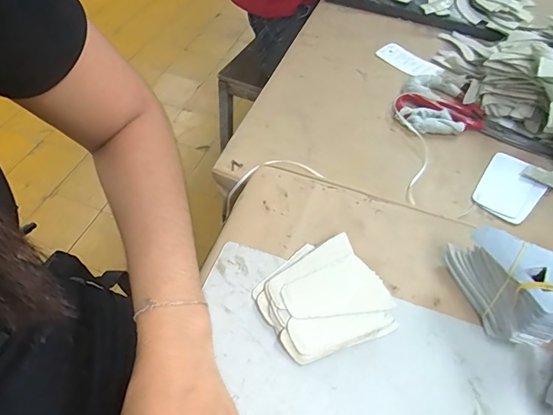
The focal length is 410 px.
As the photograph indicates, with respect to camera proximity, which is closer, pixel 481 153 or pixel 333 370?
pixel 333 370

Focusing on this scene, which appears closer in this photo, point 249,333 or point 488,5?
point 249,333

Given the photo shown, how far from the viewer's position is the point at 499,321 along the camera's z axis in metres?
0.352

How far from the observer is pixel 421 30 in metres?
0.736

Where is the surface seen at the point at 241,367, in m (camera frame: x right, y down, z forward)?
(-0.028, 0.126, 0.323)

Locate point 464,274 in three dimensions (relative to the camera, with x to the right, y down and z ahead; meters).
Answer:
(0.168, 0.060, 0.382)

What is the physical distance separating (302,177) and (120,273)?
290mm

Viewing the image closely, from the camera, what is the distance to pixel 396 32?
2.384 ft

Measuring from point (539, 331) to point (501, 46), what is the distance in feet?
1.676

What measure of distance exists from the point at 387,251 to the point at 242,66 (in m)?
0.751

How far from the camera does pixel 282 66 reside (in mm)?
632

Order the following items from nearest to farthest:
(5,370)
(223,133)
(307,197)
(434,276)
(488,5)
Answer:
1. (5,370)
2. (434,276)
3. (307,197)
4. (488,5)
5. (223,133)

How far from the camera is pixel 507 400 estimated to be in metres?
0.331

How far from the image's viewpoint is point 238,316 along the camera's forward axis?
0.350 meters

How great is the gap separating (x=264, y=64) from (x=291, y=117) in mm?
448

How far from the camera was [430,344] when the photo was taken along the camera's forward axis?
0.350 m

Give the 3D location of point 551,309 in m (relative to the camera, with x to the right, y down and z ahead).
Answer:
(0.192, 0.072, 0.303)

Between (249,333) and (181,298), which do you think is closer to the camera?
(181,298)

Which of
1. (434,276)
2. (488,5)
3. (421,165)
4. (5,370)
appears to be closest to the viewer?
(5,370)

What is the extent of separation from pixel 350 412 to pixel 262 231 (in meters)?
0.176

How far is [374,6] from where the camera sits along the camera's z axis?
75.4 cm

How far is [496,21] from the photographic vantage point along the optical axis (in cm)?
72.1

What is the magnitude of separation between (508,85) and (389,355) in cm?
42.0
